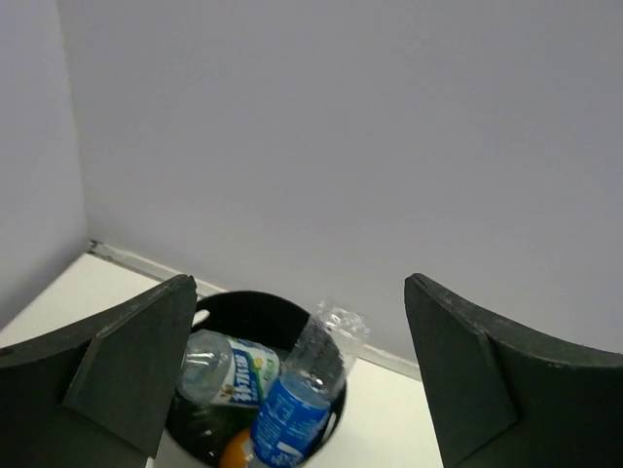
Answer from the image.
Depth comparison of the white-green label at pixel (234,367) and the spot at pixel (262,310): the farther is the spot at pixel (262,310).
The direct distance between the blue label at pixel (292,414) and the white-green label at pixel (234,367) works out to 0.071 m.
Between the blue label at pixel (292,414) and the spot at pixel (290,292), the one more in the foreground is the blue label at pixel (292,414).
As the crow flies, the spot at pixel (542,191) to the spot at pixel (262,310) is 0.388 m.
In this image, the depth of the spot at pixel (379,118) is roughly 0.476 m.
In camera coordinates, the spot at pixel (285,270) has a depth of 0.676 m.
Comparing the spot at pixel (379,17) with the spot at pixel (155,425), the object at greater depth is the spot at pixel (379,17).
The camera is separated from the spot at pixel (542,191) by 0.488 m.
